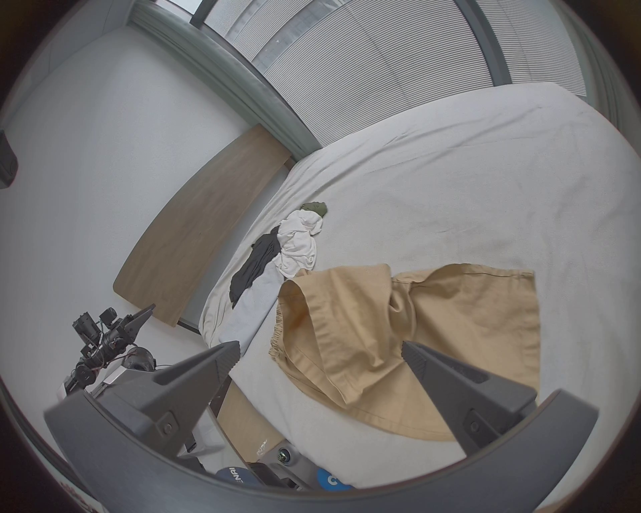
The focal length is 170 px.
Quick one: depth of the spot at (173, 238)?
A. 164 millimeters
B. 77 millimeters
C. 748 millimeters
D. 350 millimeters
C.
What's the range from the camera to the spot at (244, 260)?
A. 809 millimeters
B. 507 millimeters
A.
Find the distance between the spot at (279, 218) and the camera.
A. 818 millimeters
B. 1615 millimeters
A.
